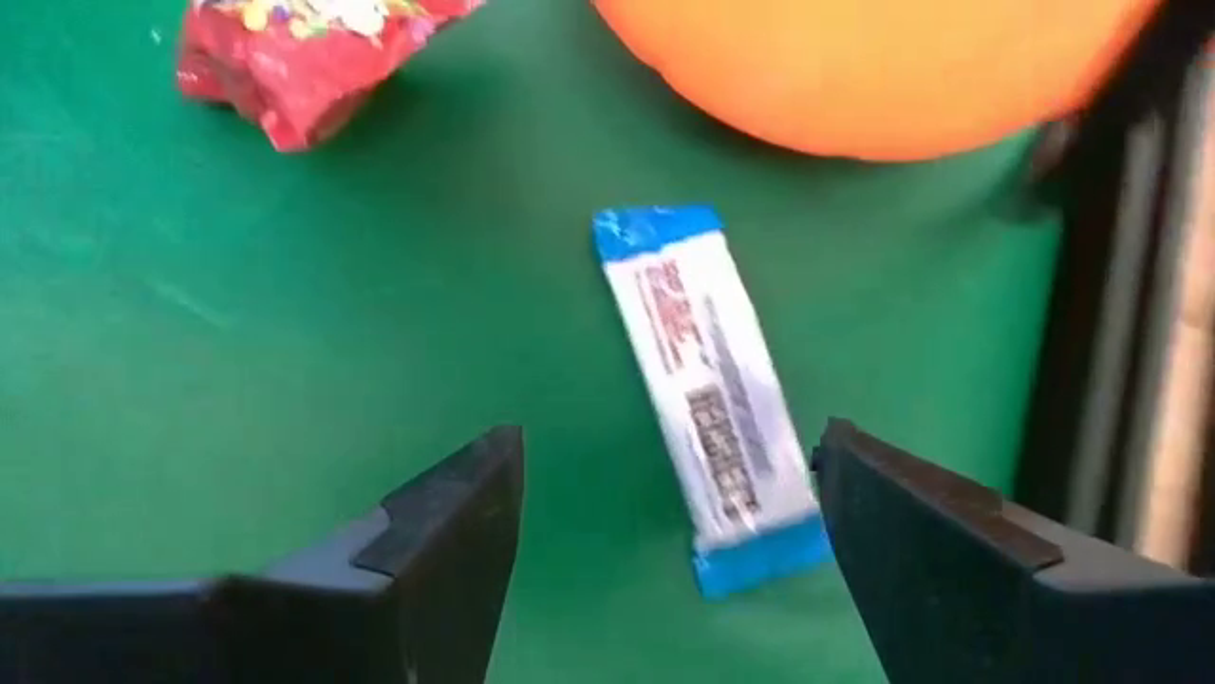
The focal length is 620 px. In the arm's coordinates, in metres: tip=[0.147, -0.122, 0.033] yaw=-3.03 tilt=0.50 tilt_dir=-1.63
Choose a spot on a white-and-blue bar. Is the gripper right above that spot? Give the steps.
White-and-blue bar: at (712, 398)
Where the gripper would land: (645, 442)
Error right in the picture ≈ 0.015 m
Error up in the picture ≈ 0.010 m
Picture right, in the arm's axes = (cos(yaw), sin(yaw)) = (cos(-3.03), sin(-3.03)) = (-0.994, -0.111)
Picture up, in the arm's axes = (-sin(yaw), cos(yaw)) = (0.111, -0.994)
Move = error right × picture right + error up × picture up = 0.015 × (-0.994, -0.111) + 0.010 × (0.111, -0.994) = (-0.014, -0.012) m
New position = tip + move = (0.147, -0.122) + (-0.014, -0.012) = (0.133, -0.134) m
Distance to move = √((-0.014)² + (-0.012)²) = 0.018 m
Lined up (within 0.02 m)? 0.018 < 0.02, so yes
